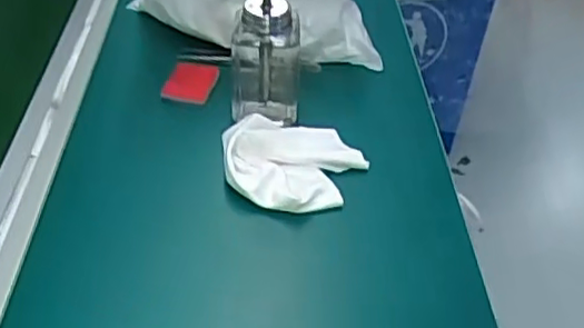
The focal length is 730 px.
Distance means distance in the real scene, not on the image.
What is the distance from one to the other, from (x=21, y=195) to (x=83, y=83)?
0.130m

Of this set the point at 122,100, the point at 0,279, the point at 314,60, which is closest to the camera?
the point at 0,279

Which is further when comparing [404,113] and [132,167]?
[404,113]

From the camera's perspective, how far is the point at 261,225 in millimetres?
506

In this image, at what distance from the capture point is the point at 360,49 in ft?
2.181

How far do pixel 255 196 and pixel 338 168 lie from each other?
0.074m

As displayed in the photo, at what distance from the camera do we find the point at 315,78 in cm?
64.1

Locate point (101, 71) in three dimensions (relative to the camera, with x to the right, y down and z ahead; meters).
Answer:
(-0.162, -0.079, 0.620)

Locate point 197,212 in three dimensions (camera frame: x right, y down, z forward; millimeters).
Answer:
(-67, 35, 514)

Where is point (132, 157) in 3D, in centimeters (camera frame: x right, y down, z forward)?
(-11.9, -0.5, 54.6)

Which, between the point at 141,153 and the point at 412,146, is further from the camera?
the point at 412,146

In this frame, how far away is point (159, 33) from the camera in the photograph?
689mm

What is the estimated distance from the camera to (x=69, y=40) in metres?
0.657

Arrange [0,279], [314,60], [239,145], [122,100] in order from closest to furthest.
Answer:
[0,279], [239,145], [122,100], [314,60]

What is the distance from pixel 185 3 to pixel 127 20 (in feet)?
0.325

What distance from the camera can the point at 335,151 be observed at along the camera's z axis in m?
0.551

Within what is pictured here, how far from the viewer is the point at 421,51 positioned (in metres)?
1.508

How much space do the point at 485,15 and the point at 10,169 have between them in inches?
45.19

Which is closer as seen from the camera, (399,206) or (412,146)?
(399,206)

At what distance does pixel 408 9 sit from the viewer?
4.683 feet

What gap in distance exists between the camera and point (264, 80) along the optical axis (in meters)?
0.572

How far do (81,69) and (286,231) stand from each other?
25.1cm

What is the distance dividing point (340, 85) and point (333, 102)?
0.040 meters
